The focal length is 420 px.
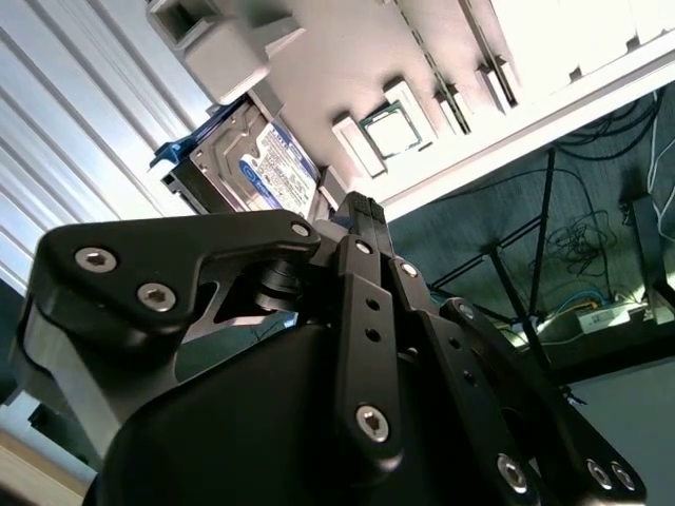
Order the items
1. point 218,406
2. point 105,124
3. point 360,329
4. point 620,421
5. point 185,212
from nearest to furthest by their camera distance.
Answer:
point 218,406 < point 360,329 < point 105,124 < point 185,212 < point 620,421

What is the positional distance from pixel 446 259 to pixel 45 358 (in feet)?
4.449

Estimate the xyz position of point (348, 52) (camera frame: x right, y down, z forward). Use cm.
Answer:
(0.9, -14.6, 30.4)

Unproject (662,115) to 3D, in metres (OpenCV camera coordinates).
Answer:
(0.875, -0.365, 1.106)

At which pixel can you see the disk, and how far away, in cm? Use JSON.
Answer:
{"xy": [259, 163], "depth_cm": 25.6}

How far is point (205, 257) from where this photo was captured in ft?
0.284

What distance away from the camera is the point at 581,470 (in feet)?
0.258

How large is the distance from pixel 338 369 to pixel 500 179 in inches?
49.64

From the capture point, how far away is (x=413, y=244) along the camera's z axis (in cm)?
134.7

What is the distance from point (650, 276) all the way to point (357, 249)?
1.603 m

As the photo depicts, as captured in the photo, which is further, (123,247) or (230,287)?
(230,287)

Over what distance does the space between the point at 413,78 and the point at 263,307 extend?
0.849 feet

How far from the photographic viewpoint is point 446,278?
52.20 inches

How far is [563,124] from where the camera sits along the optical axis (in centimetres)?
32.8

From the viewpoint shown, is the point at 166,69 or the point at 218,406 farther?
the point at 166,69

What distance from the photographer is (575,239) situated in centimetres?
130.7

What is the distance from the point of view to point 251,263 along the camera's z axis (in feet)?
0.329

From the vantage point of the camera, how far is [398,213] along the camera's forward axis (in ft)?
1.239
